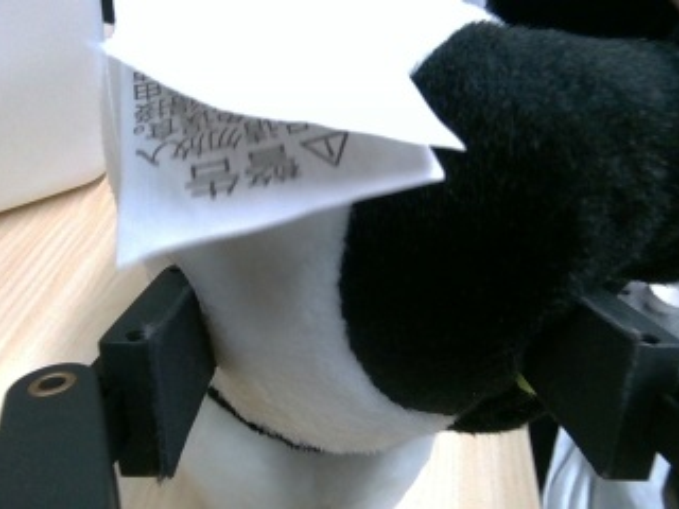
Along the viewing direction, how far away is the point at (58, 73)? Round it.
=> The depth is 25 cm.
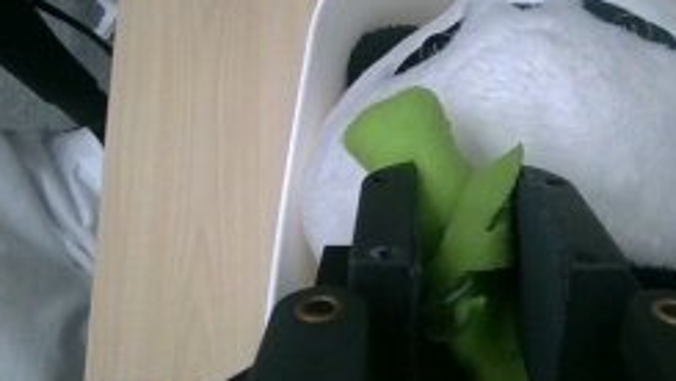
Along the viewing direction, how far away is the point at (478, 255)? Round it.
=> The depth is 9 cm.
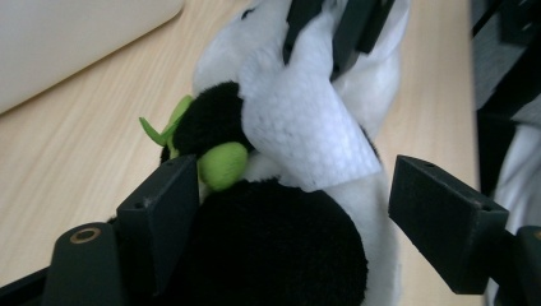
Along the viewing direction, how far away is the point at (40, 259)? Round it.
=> The depth is 21 cm.
